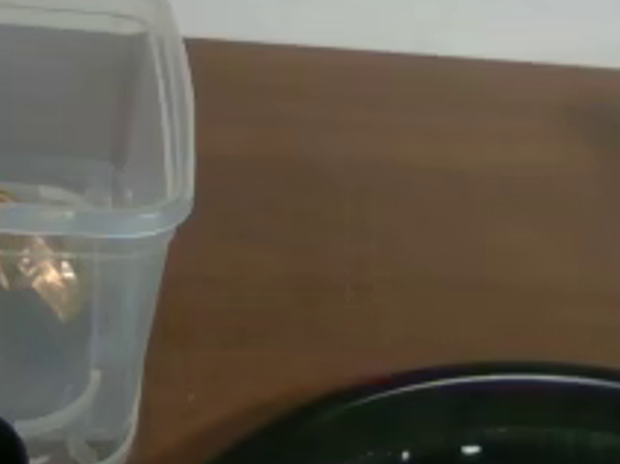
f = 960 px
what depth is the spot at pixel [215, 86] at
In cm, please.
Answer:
The estimated depth of the spot at pixel [215, 86] from the camera is 57.3 cm.
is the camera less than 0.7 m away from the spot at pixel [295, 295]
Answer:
Yes
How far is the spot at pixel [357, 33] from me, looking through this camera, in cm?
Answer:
In camera coordinates, the spot at pixel [357, 33] has a depth of 65.6 cm.
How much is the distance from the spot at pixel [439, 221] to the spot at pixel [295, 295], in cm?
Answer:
The 3D distance between the spot at pixel [439, 221] and the spot at pixel [295, 295] comes to 10.6 cm.
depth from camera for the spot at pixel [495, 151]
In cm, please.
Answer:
The depth of the spot at pixel [495, 151] is 56.4 cm.
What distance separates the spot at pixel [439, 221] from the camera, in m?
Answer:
The spot at pixel [439, 221] sits 0.489 m from the camera.
